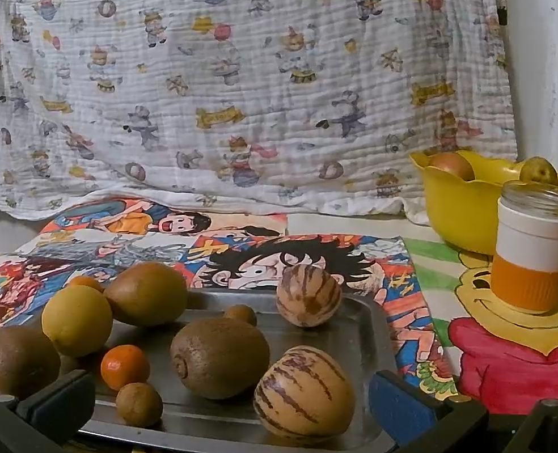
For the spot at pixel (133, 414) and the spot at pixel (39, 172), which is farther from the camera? The spot at pixel (39, 172)
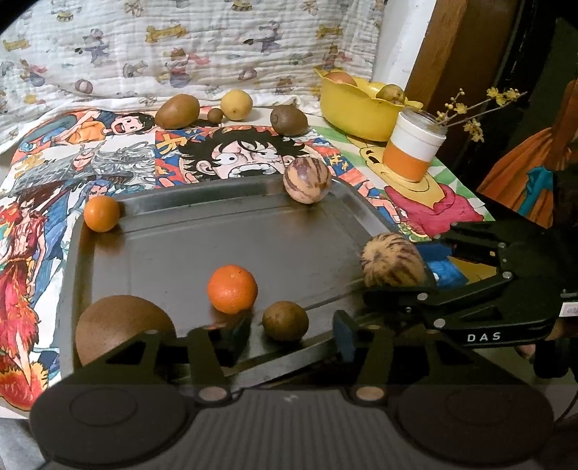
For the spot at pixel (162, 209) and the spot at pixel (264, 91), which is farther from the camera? The spot at pixel (264, 91)
